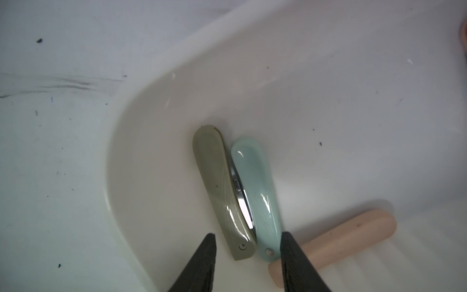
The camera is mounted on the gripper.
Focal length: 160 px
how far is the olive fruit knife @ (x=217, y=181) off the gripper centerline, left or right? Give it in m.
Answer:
left: 0.015 meters
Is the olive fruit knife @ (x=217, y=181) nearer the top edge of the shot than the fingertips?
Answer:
yes
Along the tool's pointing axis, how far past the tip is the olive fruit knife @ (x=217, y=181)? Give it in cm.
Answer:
2.5 centimeters
